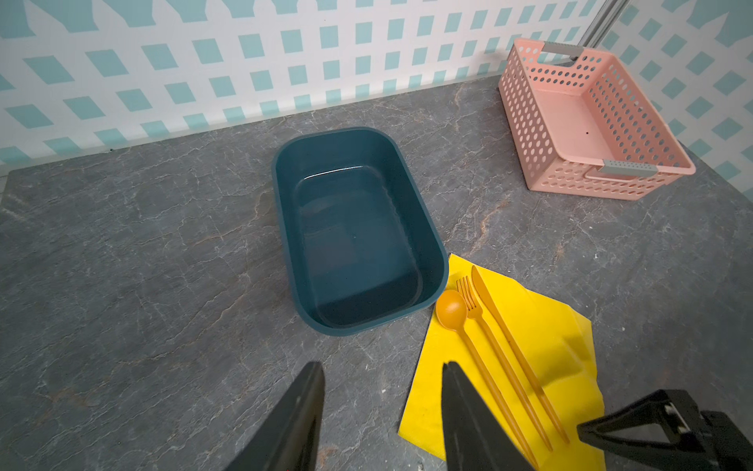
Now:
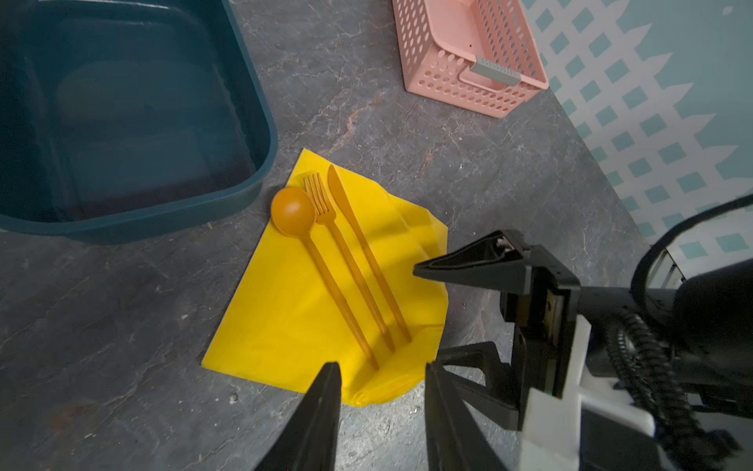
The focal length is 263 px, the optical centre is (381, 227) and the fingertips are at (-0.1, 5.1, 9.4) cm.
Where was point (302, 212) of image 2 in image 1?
[458, 310]
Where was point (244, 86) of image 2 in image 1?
[417, 219]
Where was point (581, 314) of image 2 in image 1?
out of view
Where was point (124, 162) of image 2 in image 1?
[342, 276]
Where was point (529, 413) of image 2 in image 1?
out of view
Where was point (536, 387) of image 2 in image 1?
out of view
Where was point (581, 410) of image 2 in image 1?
out of view
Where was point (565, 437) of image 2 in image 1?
out of view
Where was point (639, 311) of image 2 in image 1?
out of view
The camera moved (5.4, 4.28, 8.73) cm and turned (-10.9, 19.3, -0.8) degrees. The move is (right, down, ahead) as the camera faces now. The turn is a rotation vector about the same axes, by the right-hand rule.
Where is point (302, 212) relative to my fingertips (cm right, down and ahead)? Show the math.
Same point in image 1: (458, 310)
Lens distortion: small
With the camera's turn undone = (458, 310) rotated by (10.9, -19.3, 0.8) degrees = (365, 255)
Parallax in x = 365 - 302 = 63 px
Pixels from centre = 365 - 381 = -16 px
Depth = (focal length * move right - pixels from centre * move ahead) / parallax = (263 * 5.4 - (-16) * 8.73) / 63 = (1420.2 - (-139.68)) / 63 = 1559.88 / 63 = 24.8 cm
Right of the camera = (x - centre x) * depth / focal length = (302 - 381) * 24.8 / 263 = -7.4 cm
Down from the camera = (y - centre y) * depth / focal length = (212 - 227) * 24.8 / 263 = -1.4 cm
From the fingertips = (right, down, depth) - fingertips = (-7.4, -1.4, 24.8) - (-0.1, 5.1, 9.4) = (-7.3, -6.5, 15.4) cm
Between the fingers? no
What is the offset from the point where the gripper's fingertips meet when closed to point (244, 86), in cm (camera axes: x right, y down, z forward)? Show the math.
Same point in image 1: (417, 219)
Lens distortion: small
With the camera's turn undone = (417, 219) rotated by (10.9, -19.3, 0.8) degrees = (327, 167)
Parallax in x = 327 - 244 = 83 px
Pixels from centre = 327 - 381 = -54 px
Depth = (focal length * move right - pixels from centre * move ahead) / parallax = (263 * 5.4 - (-54) * 8.73) / 83 = (1420.2 - (-471.42)) / 83 = 1891.62 / 83 = 22.8 cm
Right of the camera ≈ -11.9 cm
Down from the camera ≈ -11.4 cm
From the fingertips = (right, down, depth) - fingertips = (-11.9, -11.4, 22.8) - (-0.1, 5.1, 9.4) = (-11.8, -16.5, 13.4) cm
Between the fingers? no
